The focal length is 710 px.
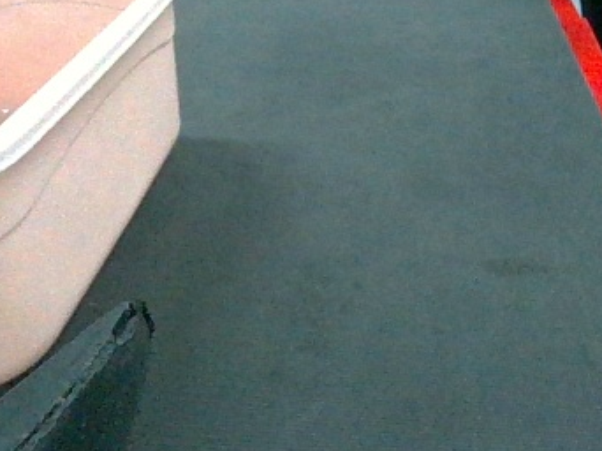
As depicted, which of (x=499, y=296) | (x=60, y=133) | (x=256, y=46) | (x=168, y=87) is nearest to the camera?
(x=60, y=133)

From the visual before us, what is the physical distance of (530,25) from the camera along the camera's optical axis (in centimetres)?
77.6

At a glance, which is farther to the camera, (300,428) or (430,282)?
(430,282)

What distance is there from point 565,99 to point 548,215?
19.6cm

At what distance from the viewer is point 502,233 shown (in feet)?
1.513

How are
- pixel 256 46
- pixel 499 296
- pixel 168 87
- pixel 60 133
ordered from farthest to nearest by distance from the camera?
pixel 256 46, pixel 168 87, pixel 499 296, pixel 60 133

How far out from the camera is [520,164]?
0.533m

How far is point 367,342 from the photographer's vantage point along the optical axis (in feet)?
1.283

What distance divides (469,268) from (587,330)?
8.0cm

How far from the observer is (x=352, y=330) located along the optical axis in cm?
39.9

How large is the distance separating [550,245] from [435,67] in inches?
11.68

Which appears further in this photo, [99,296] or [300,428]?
[99,296]

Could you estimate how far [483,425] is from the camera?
0.343 metres

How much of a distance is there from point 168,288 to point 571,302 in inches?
9.38

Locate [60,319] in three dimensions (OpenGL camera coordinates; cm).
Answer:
(-12.4, -4.8, -38.7)

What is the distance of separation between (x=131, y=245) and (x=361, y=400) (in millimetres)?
191

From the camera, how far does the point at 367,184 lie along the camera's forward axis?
51.8 cm

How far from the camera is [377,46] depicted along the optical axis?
0.742 metres

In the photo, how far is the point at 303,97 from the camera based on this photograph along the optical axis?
64.4 centimetres

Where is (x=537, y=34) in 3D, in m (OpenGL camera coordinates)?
(0.265, 0.214, -0.756)

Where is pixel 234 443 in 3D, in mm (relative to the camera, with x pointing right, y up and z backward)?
(-30, -102, -348)

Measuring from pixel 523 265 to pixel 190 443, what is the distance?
8.75 inches

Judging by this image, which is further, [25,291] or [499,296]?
[499,296]
